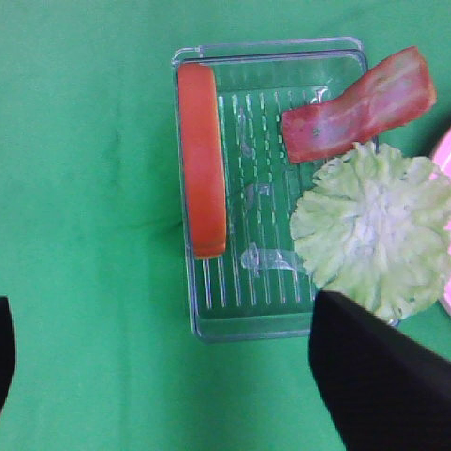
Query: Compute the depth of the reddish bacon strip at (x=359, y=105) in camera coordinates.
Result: approx. 0.321 m
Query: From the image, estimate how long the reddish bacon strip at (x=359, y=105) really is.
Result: approx. 0.106 m
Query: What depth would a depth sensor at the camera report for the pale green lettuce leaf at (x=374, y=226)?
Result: approx. 0.311 m
